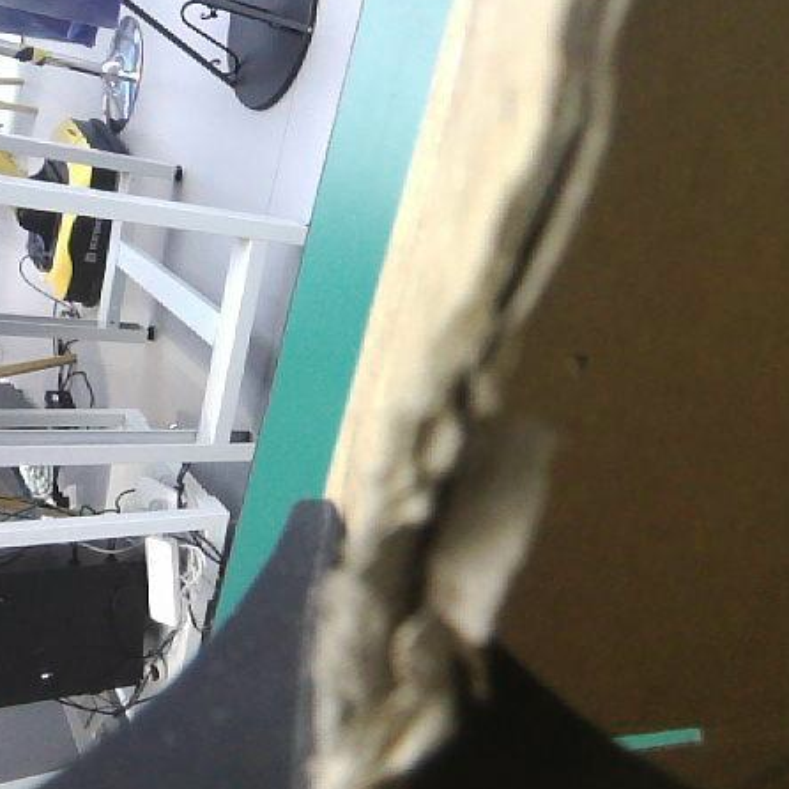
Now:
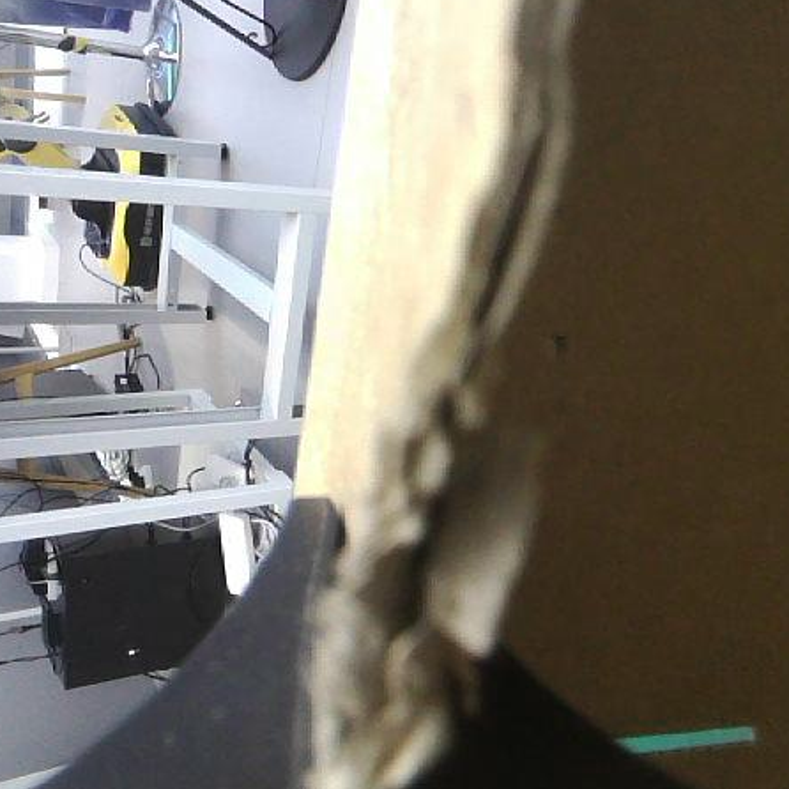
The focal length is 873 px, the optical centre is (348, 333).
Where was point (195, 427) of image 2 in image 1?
[128, 446]
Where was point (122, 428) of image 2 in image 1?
[52, 444]
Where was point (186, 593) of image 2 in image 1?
[106, 617]
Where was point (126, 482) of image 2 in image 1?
[50, 501]
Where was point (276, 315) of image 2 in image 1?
[221, 340]
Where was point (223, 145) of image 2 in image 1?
[178, 167]
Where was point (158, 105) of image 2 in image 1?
[113, 122]
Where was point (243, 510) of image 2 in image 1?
[171, 534]
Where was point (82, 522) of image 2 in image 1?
[3, 538]
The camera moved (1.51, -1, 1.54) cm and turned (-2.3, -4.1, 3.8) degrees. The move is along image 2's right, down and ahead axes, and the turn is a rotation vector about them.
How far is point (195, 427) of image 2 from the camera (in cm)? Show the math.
In image 1: (128, 446)
Lens distortion: small
Corrected for the turn = (128, 446) rotated by (2.3, 4.1, -3.8) degrees = (201, 421)
Parallax in x = 201 − 195 = 6 px, too small to triangulate
Depth ≈ 218.6 cm
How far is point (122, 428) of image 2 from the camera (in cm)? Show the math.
In image 1: (52, 444)
Lens distortion: small
Corrected for the turn = (52, 444) rotated by (2.3, 4.1, -3.8) degrees = (128, 423)
Parallax in x = 128 − 122 = 6 px, too small to triangulate
Depth ≈ 210.1 cm
